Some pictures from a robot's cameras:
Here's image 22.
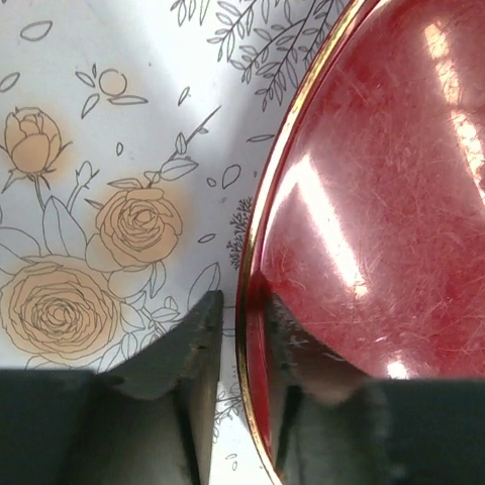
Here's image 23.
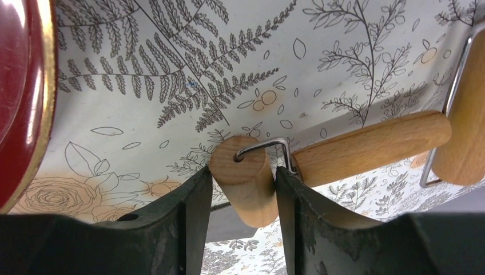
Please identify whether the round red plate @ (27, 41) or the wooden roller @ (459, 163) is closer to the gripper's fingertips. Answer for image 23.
The round red plate
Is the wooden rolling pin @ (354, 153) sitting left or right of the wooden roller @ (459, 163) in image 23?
Left
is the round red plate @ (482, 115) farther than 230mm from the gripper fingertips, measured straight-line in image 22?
Nope
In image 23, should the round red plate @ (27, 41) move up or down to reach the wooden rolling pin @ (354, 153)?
Down
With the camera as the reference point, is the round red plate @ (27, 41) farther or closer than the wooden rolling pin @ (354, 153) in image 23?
Closer
